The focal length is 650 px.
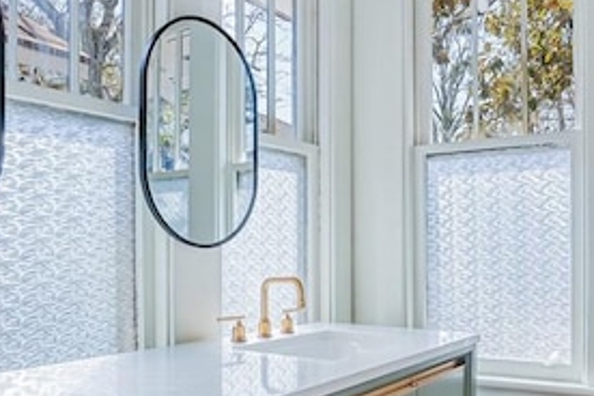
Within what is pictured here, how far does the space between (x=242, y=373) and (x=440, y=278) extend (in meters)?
1.36

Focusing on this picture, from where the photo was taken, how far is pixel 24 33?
5.56ft

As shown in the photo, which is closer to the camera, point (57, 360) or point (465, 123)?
point (57, 360)

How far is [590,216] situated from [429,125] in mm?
782

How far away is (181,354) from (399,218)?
4.12 feet

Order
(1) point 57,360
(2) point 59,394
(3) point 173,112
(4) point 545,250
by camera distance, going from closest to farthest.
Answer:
1. (2) point 59,394
2. (1) point 57,360
3. (3) point 173,112
4. (4) point 545,250

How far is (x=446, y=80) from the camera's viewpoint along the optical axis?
2.73 m

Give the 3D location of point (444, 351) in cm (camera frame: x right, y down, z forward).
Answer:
(44, 46, 188)

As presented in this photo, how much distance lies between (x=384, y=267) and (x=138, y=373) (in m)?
1.46

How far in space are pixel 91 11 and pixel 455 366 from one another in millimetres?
1479

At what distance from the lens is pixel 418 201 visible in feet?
8.93

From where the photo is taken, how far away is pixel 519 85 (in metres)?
2.52

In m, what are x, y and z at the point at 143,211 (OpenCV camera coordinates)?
(-0.44, 0.05, 1.92)

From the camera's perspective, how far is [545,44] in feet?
8.10

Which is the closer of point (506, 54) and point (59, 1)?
point (59, 1)

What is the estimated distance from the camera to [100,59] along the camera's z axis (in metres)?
1.88

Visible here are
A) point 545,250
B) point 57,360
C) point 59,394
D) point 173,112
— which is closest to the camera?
point 59,394

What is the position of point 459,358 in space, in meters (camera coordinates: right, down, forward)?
(0.52, 0.51, 2.00)

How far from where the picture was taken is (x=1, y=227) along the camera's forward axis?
5.23ft

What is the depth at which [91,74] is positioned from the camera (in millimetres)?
1849

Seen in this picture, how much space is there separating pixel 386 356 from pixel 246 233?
87 cm

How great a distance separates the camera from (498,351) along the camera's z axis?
2471 mm

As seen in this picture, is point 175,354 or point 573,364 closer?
point 175,354
